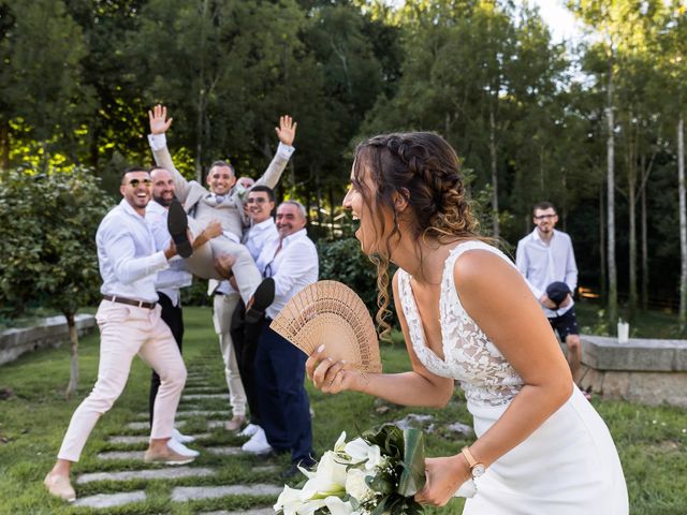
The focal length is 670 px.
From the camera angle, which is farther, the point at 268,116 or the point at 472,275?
the point at 268,116

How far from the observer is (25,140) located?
84.3 feet

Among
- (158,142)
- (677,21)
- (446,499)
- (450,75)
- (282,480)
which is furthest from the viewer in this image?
(450,75)

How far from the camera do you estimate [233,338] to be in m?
6.57

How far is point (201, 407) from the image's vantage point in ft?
25.9

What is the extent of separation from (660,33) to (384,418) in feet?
66.0

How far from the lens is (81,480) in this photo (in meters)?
5.02

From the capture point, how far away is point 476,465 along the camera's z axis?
5.83 feet

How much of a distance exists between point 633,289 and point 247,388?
88.4 feet

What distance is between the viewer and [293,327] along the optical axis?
6.59 feet

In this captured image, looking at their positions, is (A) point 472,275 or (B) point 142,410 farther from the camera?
(B) point 142,410

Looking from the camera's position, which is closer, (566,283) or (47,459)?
(47,459)

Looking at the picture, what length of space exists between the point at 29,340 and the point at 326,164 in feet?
74.4

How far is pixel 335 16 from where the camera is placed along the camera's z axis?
111 ft

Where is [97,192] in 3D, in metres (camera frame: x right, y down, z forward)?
(-3.21, -0.85, 8.70)

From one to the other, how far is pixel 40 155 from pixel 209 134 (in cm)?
625

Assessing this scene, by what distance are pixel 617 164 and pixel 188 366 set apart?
97.9 ft

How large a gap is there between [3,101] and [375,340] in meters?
25.2

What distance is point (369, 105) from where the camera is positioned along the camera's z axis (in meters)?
34.7

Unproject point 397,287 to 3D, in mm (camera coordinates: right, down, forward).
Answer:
(188, 102, 2318)

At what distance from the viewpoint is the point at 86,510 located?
433 cm

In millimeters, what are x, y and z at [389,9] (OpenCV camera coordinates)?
(2570, -13997, 37656)

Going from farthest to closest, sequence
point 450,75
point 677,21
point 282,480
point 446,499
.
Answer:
point 450,75 > point 677,21 > point 282,480 > point 446,499
